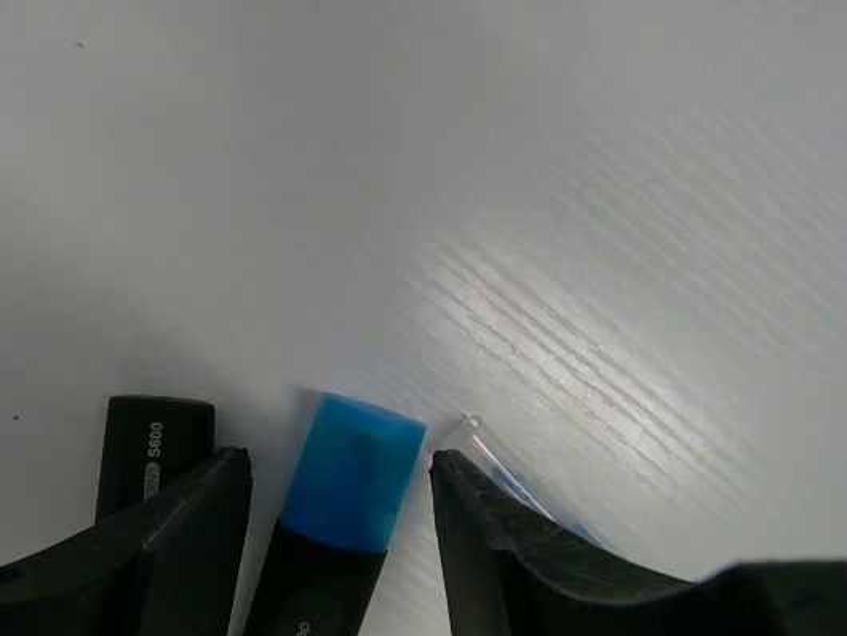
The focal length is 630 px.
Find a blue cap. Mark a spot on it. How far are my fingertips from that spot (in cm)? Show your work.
Where the fingertips would meet: at (337, 460), depth: about 14.9 cm
Blue cap: at (360, 456), depth: about 14.3 cm
Ahead = object depth - fingertip depth = 14.3 - 14.9 = -0.6 cm
Right of the fingertips: about 0.5 cm
Down from the fingertips: about -0.2 cm
Distance = sqrt(ahead^2 + right^2 + down^2) = sqrt((-0.6)^2 + 0.5^2 + (-0.2)^2) = 0.8 cm
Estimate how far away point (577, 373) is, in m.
0.162
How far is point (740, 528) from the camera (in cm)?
17.2
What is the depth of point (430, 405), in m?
0.158
